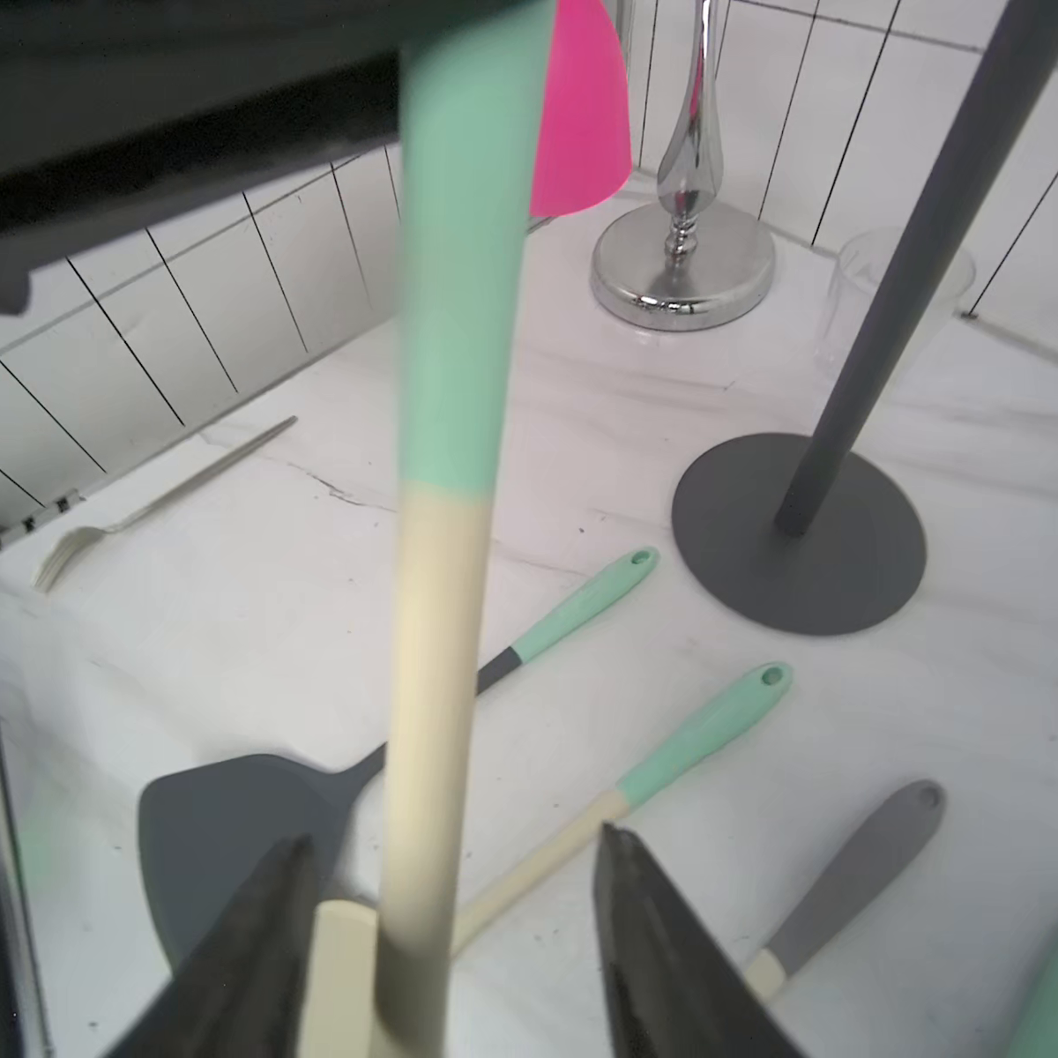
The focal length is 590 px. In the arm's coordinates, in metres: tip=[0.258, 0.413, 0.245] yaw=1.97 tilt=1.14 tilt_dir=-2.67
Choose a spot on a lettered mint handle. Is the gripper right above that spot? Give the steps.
Lettered mint handle: at (759, 689)
Where the gripper would land: (454, 866)
Offset right in the picture ≈ 0.132 m
Offset up in the picture ≈ 0.115 m
Picture right, in the arm's axes = (cos(yaw), sin(yaw)) = (cos(1.97), sin(1.97)) = (-0.389, 0.921)
Picture up, in the arm's axes = (-sin(yaw), cos(yaw)) = (-0.921, -0.389)
Move = offset right × picture right + offset up × picture up = 0.132 × (-0.389, 0.921) + 0.115 × (-0.921, -0.389) = (-0.157, 0.077) m
Goal = tip + move = (0.258, 0.413) + (-0.157, 0.077) = (0.101, 0.490) m
Distance to move = √((-0.157)² + 0.077²) = 0.175 m
Lined up (within 0.02 m)? 0.175 ≥ 0.02, so no
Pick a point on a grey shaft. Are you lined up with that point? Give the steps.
Grey shaft: at (900, 828)
Where the gripper would land: (454, 866)
Offset right in the picture ≈ 0.178 m
Offset up in the picture ≈ 0.052 m
Picture right, in the arm's axes = (cos(yaw), sin(yaw)) = (cos(1.97), sin(1.97)) = (-0.389, 0.921)
Picture up, in the arm's axes = (-sin(yaw), cos(yaw)) = (-0.921, -0.389)
Move = offset right × picture right + offset up × picture up = 0.178 × (-0.389, 0.921) + 0.052 × (-0.921, -0.389) = (-0.117, 0.144) m
Goal = tip + move = (0.258, 0.413) + (-0.117, 0.144) = (0.141, 0.557) m
Distance to move = √((-0.117)² + 0.144²) = 0.186 m
Lined up (within 0.02 m)? 0.186 ≥ 0.02, so no
